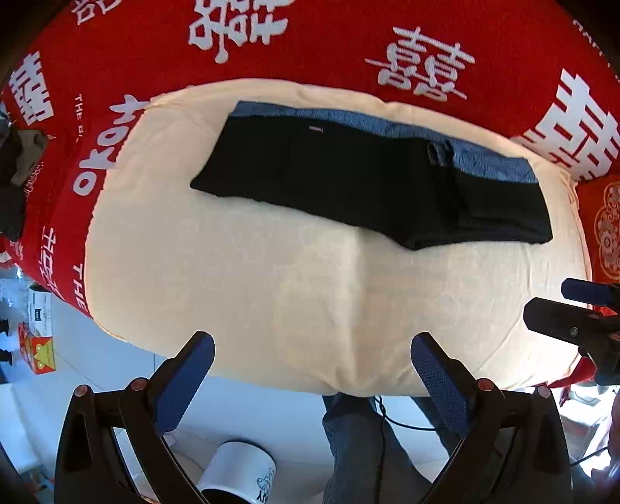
Between pixel [238, 432] and pixel [114, 316], the one that comes first in depth is pixel [114, 316].
Pixel [286, 176] has a depth from the camera of 12 inches.
The estimated distance from pixel [150, 138] to pixel [286, 176] is 12 inches.
